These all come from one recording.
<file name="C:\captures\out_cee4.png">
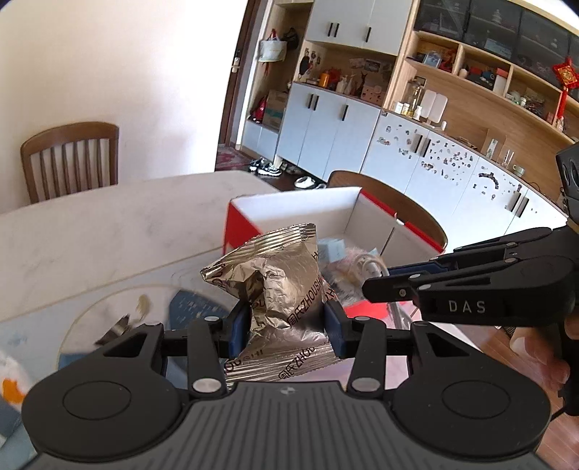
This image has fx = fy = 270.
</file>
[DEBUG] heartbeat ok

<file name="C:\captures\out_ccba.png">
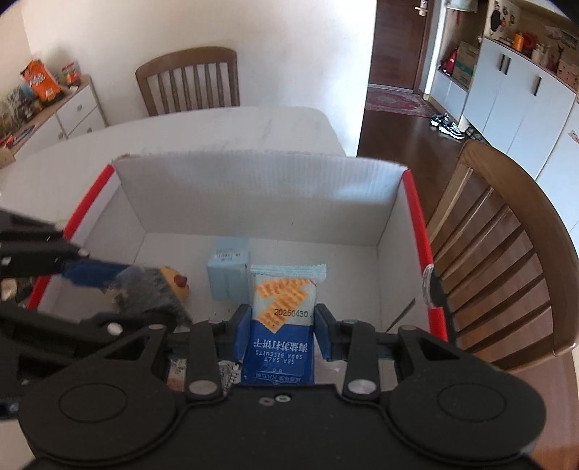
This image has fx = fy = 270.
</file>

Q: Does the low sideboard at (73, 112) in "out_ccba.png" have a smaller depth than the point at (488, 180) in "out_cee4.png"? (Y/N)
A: Y.
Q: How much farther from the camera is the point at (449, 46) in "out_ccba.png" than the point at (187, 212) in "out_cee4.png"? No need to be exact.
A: 1.14 m.
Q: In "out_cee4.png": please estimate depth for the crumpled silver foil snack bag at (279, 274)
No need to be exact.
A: 0.13 m.
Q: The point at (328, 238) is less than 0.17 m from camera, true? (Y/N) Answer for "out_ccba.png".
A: N.
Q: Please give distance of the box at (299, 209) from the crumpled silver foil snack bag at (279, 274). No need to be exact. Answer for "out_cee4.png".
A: 0.33 m.
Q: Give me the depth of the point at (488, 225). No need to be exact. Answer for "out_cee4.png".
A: 1.49 m.
